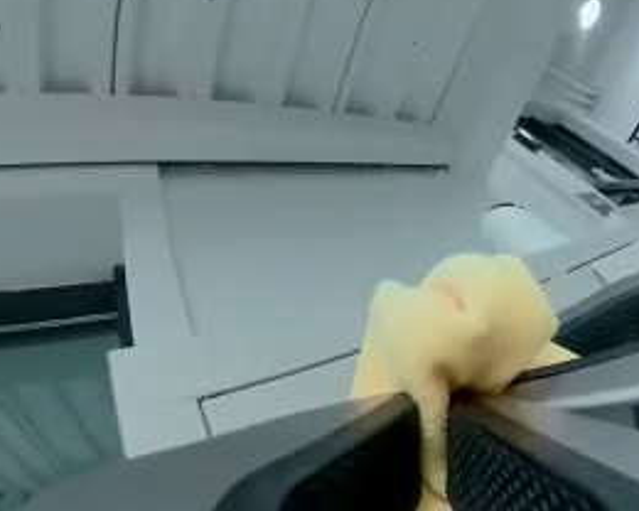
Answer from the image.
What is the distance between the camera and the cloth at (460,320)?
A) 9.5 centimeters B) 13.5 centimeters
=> A) 9.5 centimeters
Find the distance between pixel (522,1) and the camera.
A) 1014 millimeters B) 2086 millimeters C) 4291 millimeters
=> A) 1014 millimeters
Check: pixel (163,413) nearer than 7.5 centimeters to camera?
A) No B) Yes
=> A) No
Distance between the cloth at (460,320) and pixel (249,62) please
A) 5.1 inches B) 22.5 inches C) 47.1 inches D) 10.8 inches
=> C) 47.1 inches
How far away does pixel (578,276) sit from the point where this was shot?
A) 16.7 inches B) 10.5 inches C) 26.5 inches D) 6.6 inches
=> B) 10.5 inches
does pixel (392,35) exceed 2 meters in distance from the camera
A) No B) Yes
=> A) No
